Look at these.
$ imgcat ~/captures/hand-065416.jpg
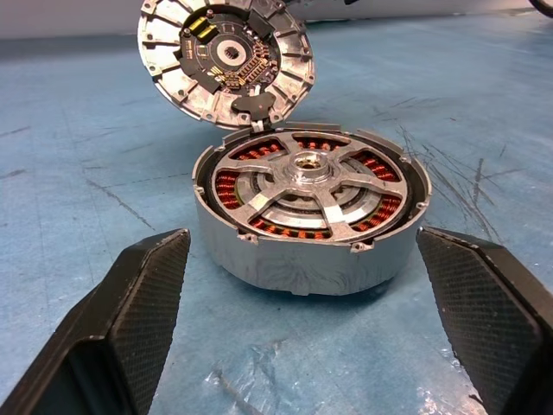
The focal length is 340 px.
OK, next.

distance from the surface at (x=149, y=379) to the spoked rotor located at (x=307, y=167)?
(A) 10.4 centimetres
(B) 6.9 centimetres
(A) 10.4 centimetres
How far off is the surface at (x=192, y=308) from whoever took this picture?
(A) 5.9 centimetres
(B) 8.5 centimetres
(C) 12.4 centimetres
(C) 12.4 centimetres
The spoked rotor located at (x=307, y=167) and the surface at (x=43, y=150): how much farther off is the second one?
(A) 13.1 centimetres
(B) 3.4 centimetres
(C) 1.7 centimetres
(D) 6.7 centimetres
(D) 6.7 centimetres
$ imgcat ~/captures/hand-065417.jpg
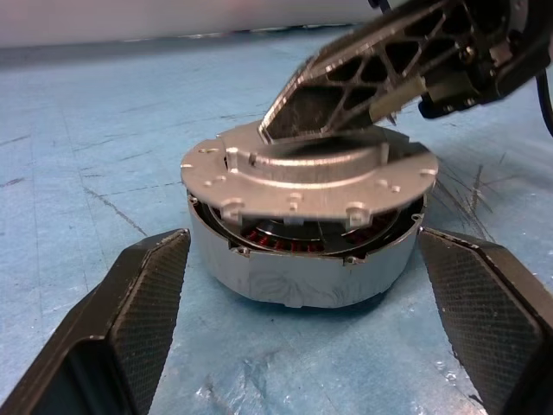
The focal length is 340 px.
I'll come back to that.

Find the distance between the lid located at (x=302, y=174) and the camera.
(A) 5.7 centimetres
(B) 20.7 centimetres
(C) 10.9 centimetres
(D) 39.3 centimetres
(C) 10.9 centimetres
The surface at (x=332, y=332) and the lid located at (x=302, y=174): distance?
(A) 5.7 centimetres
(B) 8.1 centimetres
(A) 5.7 centimetres
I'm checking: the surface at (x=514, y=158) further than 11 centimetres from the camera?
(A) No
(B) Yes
(B) Yes
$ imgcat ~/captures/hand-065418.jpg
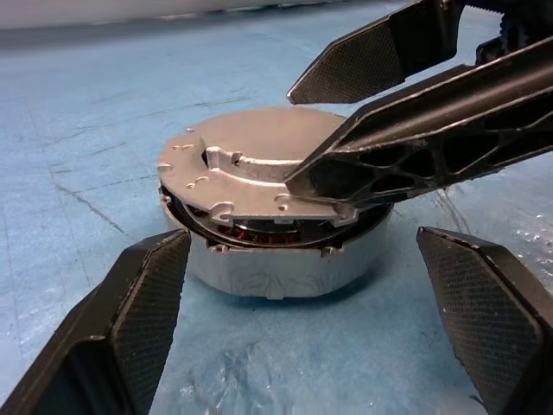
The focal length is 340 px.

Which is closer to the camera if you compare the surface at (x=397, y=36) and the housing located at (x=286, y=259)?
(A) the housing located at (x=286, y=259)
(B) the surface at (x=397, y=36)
(A) the housing located at (x=286, y=259)
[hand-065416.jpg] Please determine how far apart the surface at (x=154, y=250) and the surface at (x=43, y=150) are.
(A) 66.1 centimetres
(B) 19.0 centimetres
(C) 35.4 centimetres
(B) 19.0 centimetres
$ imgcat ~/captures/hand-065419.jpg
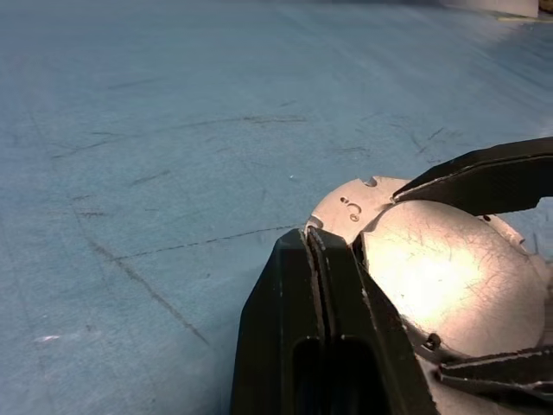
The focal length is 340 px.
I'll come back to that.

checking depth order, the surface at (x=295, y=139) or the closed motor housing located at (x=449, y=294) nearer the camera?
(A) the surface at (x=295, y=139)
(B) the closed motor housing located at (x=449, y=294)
(B) the closed motor housing located at (x=449, y=294)
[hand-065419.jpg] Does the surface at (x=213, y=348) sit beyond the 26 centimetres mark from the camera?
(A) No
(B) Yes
(A) No
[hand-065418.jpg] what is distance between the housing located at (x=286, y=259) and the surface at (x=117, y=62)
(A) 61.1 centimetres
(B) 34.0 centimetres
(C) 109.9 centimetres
(B) 34.0 centimetres
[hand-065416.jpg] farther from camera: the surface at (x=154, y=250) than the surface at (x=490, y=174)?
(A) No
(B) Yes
(A) No
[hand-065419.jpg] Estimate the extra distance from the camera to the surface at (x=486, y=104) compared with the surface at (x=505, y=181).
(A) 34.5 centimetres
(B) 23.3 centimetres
(B) 23.3 centimetres
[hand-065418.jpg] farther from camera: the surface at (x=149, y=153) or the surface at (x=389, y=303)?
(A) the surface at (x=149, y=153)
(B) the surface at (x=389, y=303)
(A) the surface at (x=149, y=153)
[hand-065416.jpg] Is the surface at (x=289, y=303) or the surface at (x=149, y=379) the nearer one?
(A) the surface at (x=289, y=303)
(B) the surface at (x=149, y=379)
(B) the surface at (x=149, y=379)
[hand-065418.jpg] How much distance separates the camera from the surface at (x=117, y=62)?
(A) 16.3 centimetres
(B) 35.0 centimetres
(B) 35.0 centimetres
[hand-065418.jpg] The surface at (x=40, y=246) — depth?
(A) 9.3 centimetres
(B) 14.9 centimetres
(B) 14.9 centimetres
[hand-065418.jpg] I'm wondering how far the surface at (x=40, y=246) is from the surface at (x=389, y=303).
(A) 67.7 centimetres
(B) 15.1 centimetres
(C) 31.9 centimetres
(B) 15.1 centimetres
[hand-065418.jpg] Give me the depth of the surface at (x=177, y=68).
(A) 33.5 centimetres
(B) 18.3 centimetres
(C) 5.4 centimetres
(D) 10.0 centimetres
(A) 33.5 centimetres
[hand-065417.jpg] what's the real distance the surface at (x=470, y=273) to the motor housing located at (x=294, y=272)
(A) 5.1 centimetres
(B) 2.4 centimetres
(A) 5.1 centimetres
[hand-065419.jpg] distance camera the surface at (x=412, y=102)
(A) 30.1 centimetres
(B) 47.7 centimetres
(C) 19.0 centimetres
(A) 30.1 centimetres
